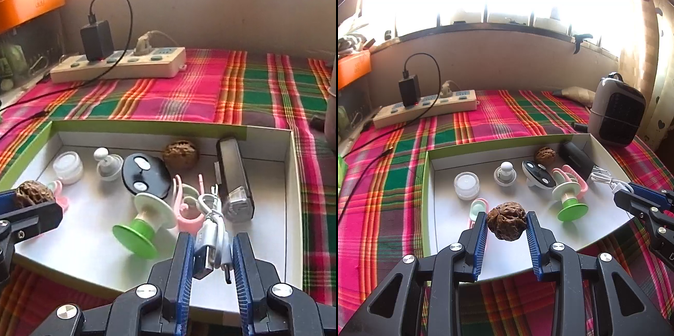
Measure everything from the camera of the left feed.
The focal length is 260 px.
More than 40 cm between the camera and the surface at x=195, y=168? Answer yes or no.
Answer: No
